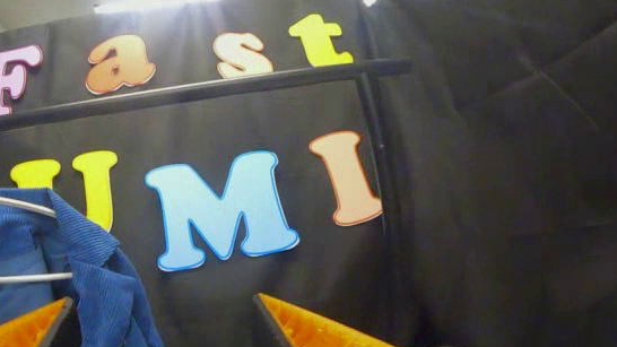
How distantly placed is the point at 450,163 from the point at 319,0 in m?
0.851

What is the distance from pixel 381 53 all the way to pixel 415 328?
94.5 cm

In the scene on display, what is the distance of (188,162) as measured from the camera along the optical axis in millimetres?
875

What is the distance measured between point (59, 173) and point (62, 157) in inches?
2.05

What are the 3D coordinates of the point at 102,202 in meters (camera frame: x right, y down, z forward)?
(-0.494, 0.093, 0.780)

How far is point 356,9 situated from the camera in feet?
4.195

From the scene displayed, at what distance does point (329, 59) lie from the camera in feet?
3.725

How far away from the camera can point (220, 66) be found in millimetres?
1020

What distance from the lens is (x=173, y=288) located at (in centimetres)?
74.9

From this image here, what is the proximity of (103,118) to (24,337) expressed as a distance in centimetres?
92.1

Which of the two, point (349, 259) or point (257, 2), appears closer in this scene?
point (349, 259)

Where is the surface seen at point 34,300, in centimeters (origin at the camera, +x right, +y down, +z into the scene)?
(-25.0, 15.6, 26.3)

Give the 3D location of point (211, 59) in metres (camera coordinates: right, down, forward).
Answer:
(-0.278, -0.393, 1.022)

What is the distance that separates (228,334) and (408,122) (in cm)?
77.2

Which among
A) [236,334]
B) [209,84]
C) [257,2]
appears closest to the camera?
[209,84]

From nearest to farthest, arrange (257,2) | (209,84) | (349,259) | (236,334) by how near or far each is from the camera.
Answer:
1. (209,84)
2. (236,334)
3. (349,259)
4. (257,2)

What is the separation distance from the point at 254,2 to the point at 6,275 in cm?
123.4

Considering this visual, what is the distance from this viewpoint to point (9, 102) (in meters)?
0.769

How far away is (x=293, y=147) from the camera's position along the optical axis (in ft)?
3.186

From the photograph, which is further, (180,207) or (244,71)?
(244,71)

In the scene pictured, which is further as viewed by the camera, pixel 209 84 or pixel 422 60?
pixel 422 60

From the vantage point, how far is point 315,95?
106.1 cm

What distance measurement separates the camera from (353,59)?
1164 mm
